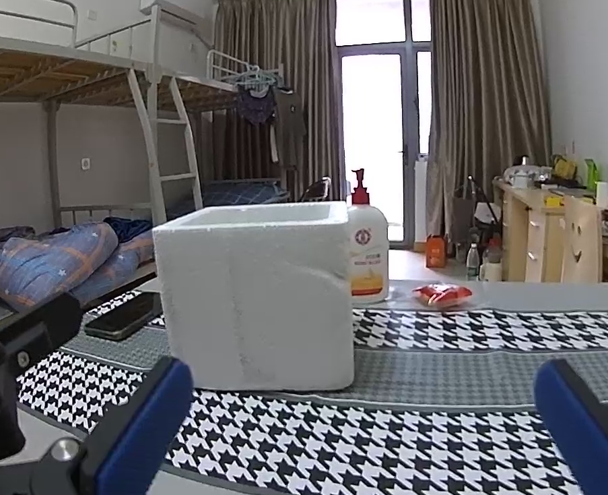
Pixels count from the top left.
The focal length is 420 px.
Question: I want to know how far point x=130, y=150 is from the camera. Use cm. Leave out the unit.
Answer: 325.9

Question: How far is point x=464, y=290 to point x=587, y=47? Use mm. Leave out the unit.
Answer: 2574

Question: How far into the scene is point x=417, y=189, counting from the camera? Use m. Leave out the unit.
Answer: 3.887

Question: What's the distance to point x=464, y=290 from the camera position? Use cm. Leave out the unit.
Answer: 55.8

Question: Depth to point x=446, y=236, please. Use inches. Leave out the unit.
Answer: 141.7

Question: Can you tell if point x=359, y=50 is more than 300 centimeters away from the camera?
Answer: Yes

